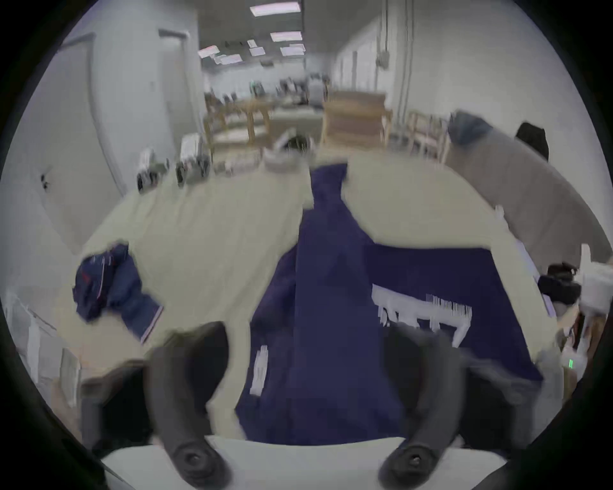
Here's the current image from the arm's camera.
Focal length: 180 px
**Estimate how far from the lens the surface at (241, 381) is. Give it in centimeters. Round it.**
The depth of the surface at (241, 381) is 21 centimeters.

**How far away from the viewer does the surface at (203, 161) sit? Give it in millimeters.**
The distance between the lens and the surface at (203, 161) is 647 millimeters.

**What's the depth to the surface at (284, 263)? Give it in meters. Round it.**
Relative to the camera, the surface at (284, 263) sits at a depth of 0.36 meters.

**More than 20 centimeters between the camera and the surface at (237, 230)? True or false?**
true

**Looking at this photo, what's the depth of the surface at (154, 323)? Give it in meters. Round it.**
The surface at (154, 323) is at a depth of 0.26 meters.

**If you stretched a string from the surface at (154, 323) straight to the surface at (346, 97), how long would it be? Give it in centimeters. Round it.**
The distance from the surface at (154, 323) to the surface at (346, 97) is 146 centimeters.

